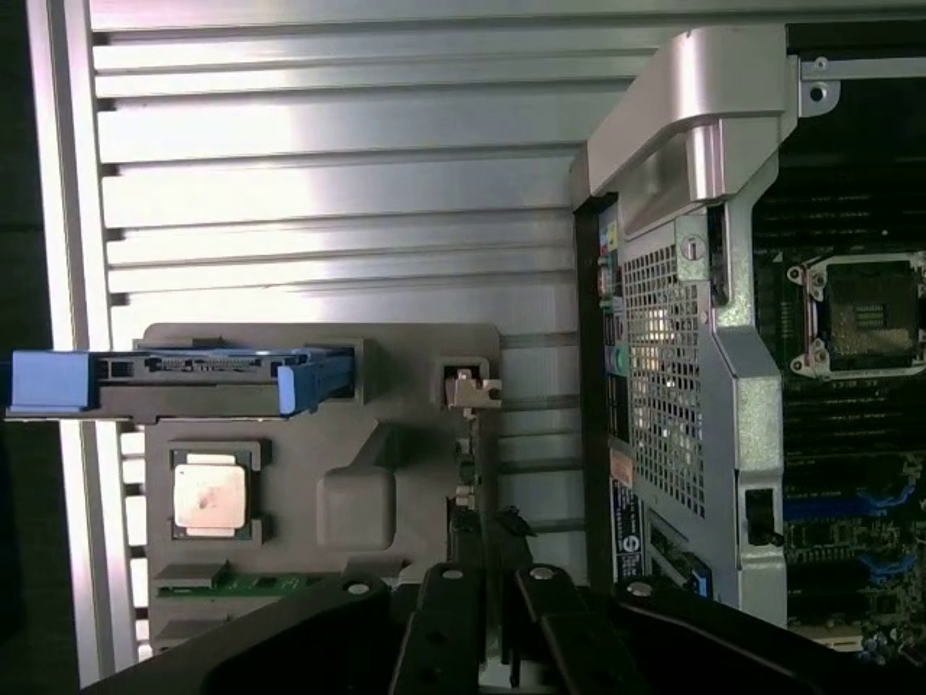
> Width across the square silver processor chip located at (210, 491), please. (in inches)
1.7
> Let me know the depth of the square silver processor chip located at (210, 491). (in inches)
13.2
